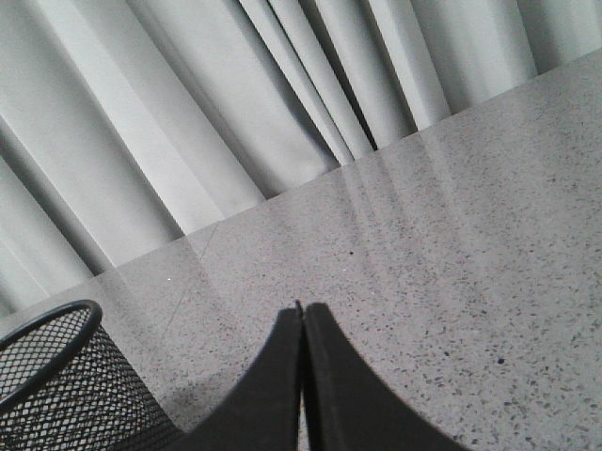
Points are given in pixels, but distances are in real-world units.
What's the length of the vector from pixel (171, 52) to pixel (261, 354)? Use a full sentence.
The distance of pixel (171, 52) from pixel (261, 354) is about 598 mm.
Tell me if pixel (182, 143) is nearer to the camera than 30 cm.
no
